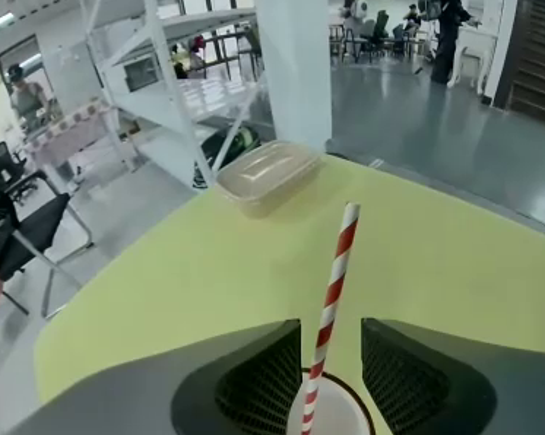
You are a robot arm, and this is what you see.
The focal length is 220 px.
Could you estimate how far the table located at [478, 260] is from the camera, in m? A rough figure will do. 0.2
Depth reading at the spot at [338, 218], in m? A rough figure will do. 0.3
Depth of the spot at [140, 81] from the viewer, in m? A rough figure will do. 4.1
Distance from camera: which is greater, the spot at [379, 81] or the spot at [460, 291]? spot at [379, 81]
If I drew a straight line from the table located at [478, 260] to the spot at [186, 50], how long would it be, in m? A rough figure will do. 6.5
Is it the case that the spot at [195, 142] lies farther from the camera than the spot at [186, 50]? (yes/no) no
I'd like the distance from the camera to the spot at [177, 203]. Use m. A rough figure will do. 1.6
